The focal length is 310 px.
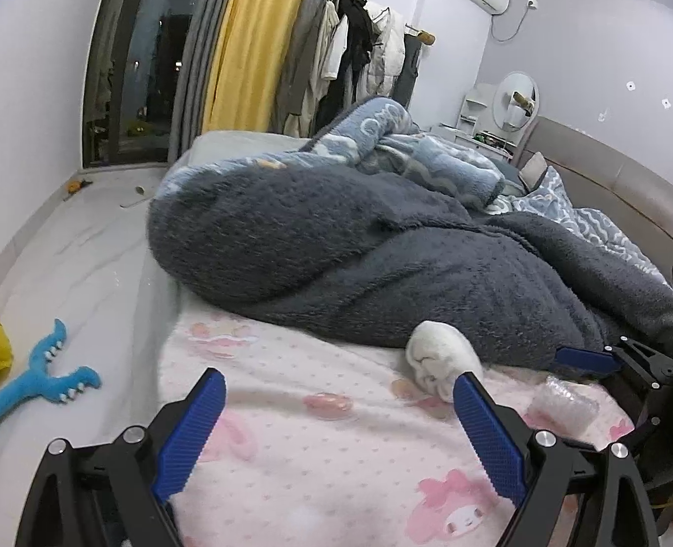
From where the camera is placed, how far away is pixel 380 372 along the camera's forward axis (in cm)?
21.8

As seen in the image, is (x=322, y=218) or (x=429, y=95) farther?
(x=429, y=95)

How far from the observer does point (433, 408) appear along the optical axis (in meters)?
0.20

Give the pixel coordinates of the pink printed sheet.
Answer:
[320,462]

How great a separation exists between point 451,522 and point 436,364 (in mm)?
107

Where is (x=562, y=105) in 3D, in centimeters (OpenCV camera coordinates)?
(159.4, -123.0, 147.5)

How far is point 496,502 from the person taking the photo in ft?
0.45

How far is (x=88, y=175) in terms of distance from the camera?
1.47 m

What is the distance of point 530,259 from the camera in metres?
0.32

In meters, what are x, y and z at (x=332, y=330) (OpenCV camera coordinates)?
(-0.003, 0.045, 0.241)

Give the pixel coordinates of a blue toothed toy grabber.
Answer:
(38, 382)

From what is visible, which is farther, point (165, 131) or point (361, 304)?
point (165, 131)

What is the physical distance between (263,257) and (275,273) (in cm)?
1.6

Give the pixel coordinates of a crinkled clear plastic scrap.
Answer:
[563, 405]

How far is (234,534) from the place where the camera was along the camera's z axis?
0.11 m

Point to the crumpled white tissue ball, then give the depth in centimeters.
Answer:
[442, 357], 19.1 centimeters

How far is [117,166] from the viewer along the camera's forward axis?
1579 mm

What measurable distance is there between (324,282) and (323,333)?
4.1 cm

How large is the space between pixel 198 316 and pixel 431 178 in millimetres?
467

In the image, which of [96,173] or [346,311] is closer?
[346,311]

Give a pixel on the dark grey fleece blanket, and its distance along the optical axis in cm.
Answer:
[390,258], 25.3 cm

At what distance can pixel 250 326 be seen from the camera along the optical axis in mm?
232
